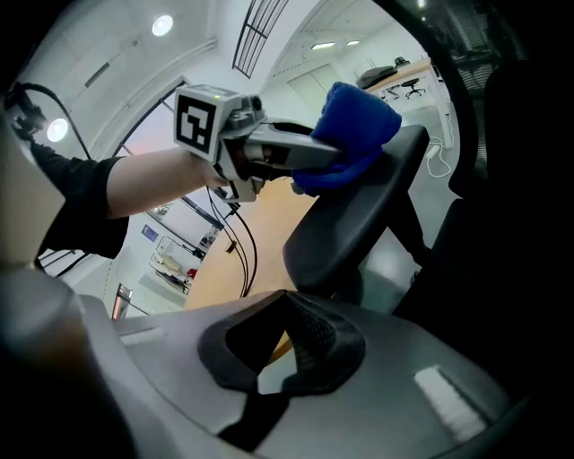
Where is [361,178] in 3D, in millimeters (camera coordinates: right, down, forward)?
(79, -48, 131)

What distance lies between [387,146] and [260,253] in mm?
337

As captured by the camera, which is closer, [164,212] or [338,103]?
[338,103]

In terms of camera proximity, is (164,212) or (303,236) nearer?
(303,236)

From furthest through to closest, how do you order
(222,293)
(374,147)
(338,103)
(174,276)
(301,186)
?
1. (174,276)
2. (222,293)
3. (301,186)
4. (374,147)
5. (338,103)

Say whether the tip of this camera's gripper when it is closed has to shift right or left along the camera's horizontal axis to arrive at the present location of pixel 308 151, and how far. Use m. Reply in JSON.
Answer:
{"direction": "right", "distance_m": 0.027}

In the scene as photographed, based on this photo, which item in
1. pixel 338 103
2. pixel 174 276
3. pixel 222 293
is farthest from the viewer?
pixel 174 276

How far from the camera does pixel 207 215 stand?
3.521 metres

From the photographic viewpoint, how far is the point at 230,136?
4.35 inches

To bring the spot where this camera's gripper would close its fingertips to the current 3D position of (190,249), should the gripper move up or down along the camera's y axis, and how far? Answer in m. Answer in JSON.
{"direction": "down", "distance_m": 0.686}

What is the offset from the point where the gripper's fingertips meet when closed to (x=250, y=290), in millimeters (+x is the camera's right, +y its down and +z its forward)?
(-74, 94, 166)

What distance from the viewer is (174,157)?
0.466ft

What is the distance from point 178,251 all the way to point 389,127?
4.445 m

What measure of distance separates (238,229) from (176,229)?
3906 mm

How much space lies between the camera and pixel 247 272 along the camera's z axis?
32.7 cm

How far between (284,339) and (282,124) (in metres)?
0.285

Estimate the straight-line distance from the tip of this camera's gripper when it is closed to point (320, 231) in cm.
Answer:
6.3

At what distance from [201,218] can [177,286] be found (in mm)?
2048

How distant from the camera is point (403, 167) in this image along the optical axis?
0.329 feet

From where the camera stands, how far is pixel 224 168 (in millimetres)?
136

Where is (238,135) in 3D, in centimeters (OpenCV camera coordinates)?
(-4.7, -8.4, 11.2)

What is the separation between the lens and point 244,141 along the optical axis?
0.401 ft

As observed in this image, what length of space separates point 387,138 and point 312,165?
86 mm

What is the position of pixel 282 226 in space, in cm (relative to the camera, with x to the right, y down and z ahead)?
(-1.2, 0.7, 35.3)

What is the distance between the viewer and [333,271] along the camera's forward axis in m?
0.095

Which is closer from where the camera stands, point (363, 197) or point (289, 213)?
point (363, 197)

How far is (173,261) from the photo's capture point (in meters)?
2.972
